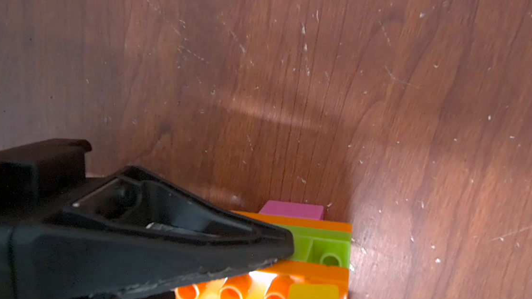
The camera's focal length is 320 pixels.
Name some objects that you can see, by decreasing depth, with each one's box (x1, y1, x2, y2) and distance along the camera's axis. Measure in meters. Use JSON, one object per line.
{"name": "pink toy brick", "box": [260, 200, 324, 220], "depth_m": 0.166}
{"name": "green toy brick", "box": [282, 226, 351, 269], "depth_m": 0.137}

